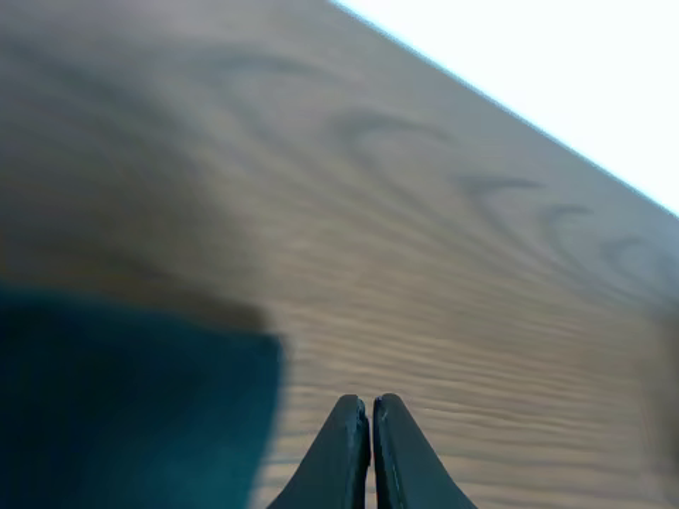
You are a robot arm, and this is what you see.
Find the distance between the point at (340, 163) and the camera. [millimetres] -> Depth: 269 millimetres.
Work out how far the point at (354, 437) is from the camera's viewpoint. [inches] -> It's 2.9 inches away.
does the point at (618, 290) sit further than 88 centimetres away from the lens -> no
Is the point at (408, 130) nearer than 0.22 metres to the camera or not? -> no
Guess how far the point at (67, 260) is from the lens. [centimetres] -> The camera is 18.0 centimetres from the point at (67, 260).
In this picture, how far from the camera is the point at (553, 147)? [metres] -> Approximately 0.424 metres.
